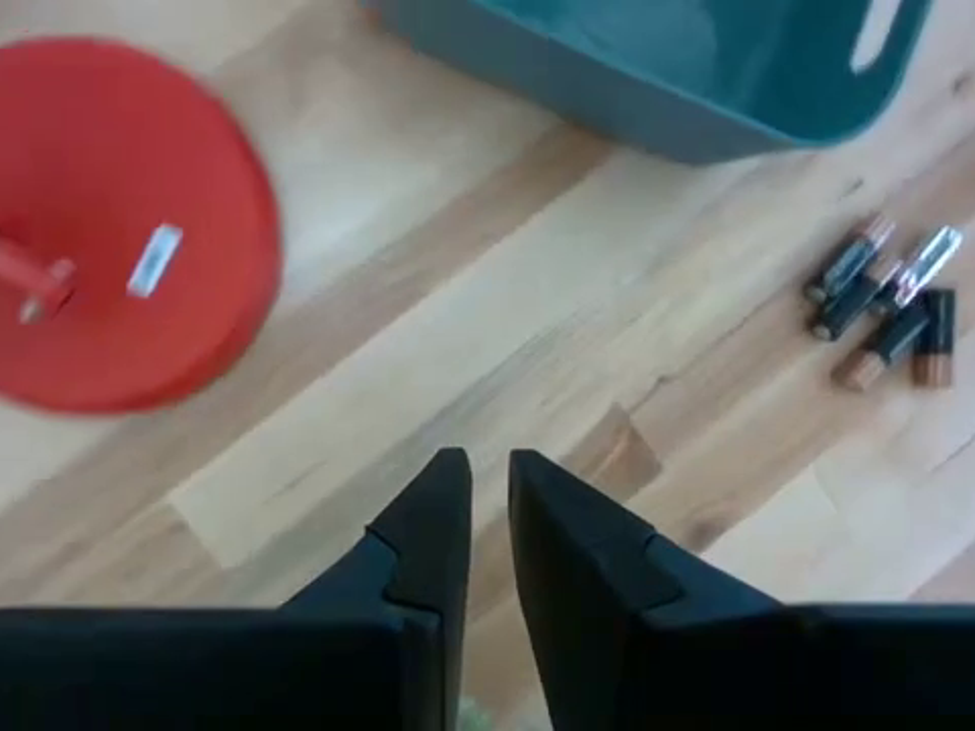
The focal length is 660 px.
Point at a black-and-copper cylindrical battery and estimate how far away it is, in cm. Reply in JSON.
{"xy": [935, 346], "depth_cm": 30.8}
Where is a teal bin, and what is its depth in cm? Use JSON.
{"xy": [713, 80], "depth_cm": 29.5}
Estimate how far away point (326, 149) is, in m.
0.282
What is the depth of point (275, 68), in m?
0.278
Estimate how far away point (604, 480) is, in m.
0.303
